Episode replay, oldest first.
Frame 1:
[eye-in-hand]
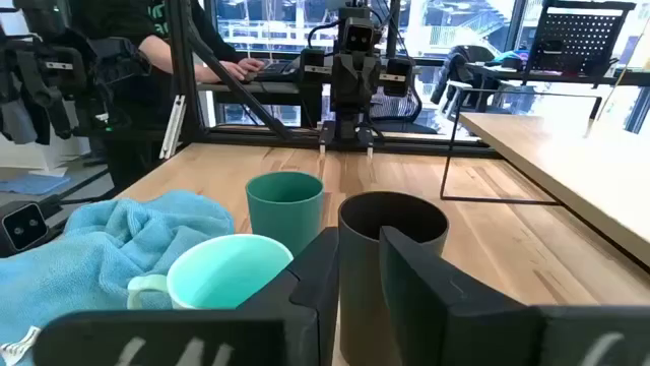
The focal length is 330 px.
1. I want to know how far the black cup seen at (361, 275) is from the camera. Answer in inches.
8.6
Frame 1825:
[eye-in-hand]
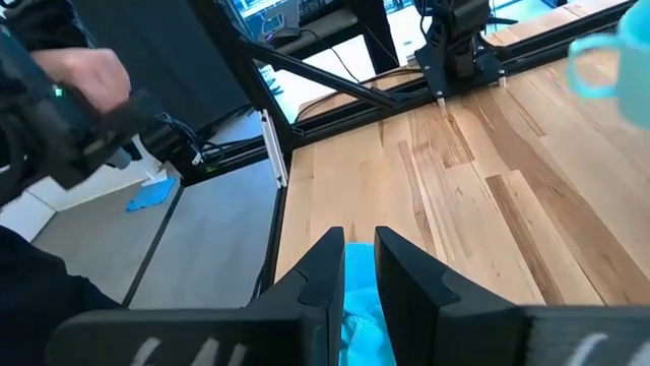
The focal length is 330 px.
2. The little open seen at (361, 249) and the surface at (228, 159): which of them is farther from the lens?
surface at (228, 159)
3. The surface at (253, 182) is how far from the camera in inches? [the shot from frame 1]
13.5
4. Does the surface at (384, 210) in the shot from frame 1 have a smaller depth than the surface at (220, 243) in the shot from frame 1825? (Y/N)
Y
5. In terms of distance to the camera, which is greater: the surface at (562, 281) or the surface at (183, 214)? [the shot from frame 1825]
surface at (183, 214)
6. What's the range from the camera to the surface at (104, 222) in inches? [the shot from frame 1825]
112.9
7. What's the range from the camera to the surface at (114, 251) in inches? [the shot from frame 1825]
96.3
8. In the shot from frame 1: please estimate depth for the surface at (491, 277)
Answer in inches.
14.9
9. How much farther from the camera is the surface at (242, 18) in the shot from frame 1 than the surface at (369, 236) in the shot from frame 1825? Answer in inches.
121.6
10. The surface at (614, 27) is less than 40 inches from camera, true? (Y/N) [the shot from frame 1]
N
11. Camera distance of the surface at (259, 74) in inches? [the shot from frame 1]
51.8
